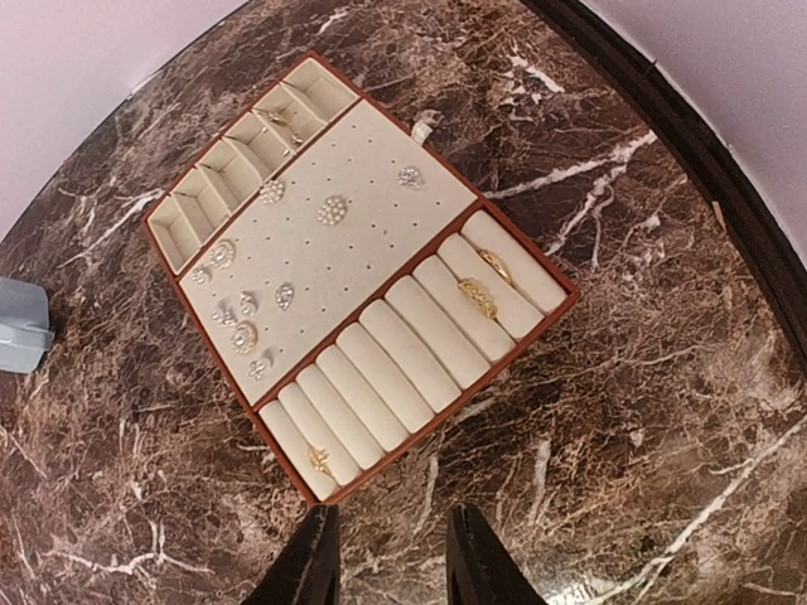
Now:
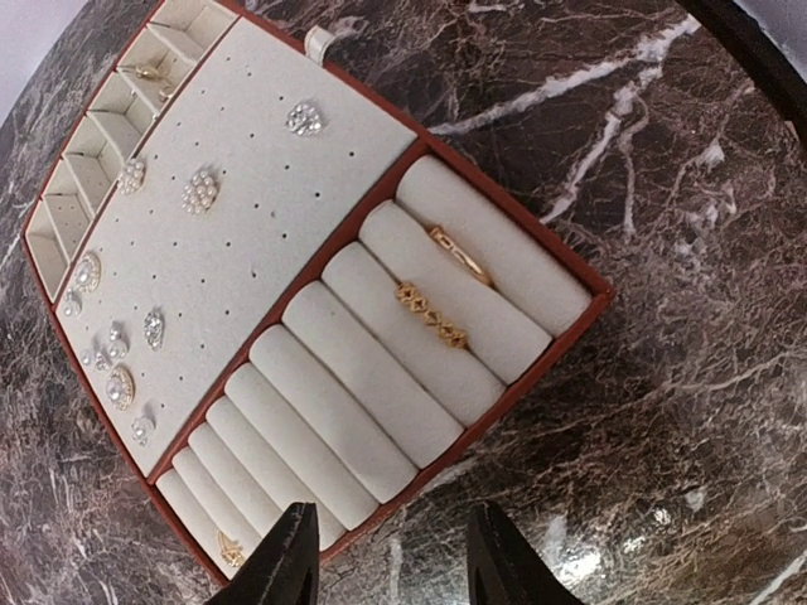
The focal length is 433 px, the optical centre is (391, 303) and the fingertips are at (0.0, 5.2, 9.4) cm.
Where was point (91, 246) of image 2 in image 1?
[227, 236]
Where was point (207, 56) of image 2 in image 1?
[336, 120]
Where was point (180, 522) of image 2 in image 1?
[275, 441]
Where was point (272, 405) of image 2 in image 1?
[371, 350]
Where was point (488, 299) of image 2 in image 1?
[510, 292]
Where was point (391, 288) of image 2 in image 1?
[455, 282]
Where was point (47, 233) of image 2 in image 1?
[164, 222]
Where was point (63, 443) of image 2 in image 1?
[145, 394]
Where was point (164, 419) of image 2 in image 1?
[281, 360]
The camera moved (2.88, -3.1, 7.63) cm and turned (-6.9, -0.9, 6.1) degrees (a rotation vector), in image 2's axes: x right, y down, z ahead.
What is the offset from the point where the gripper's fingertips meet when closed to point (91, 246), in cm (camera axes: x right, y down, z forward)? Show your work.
Match in image 1: (227, 236)
Lens distortion: too large to triangulate
Estimated depth ≈ 14.4 cm
Right of the camera ≈ -12.1 cm
Down from the camera ≈ -2.3 cm
Offset = (right, down, depth) - fingertips = (-12.1, -2.3, 14.4) - (0.0, 5.2, 9.4) = (-12.1, -7.5, 5.0) cm
Between the fingers? no
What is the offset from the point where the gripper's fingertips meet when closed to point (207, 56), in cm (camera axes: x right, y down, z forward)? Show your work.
Match in image 1: (336, 120)
Lens distortion: too large to triangulate
Estimated depth ≈ 13.0 cm
Right of the camera ≈ -6.7 cm
Down from the camera ≈ -9.0 cm
Offset = (right, down, depth) - fingertips = (-6.7, -9.0, 13.0) - (0.0, 5.2, 9.4) = (-6.7, -14.2, 3.6) cm
Between the fingers? no
